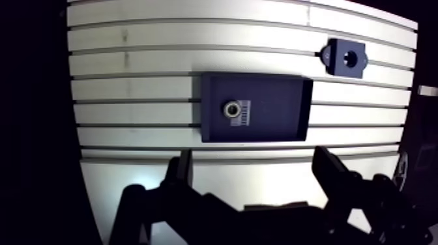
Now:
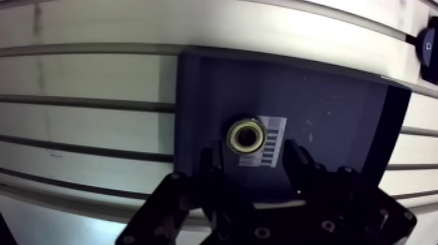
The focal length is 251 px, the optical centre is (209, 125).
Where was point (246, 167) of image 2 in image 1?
[234, 126]
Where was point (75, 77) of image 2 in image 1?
[149, 88]
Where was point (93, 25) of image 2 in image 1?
[159, 63]
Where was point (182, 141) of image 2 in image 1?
[205, 112]
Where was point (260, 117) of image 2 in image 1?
[238, 100]
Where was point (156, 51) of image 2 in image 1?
[189, 74]
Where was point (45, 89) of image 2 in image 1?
[130, 95]
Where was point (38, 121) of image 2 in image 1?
[124, 112]
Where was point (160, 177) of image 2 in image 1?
[192, 136]
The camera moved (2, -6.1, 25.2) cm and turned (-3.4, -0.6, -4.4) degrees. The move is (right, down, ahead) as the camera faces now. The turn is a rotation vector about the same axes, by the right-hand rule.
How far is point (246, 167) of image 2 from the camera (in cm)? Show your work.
In image 1: (234, 126)
Lens distortion: small
Corrected for the turn = (234, 126) rotated by (3.4, 0.6, 4.4) degrees = (237, 113)
Parallax in y = 113 − 167 = -54 px
Pixels from centre = 113 − 125 = -12 px
Depth = (focal length × move down − pixels from centre × move ahead) ÷ parallax = (251 × (-6.1) − (-12) × 25.2) ÷ (-54) = (-1531.1 − (-302.4)) ÷ (-54) = -1228.7 ÷ (-54) = 22.8 cm
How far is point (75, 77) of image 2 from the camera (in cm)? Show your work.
In image 1: (149, 88)
Lens distortion: too large to triangulate
Depth by eye ≈ 19.8 cm
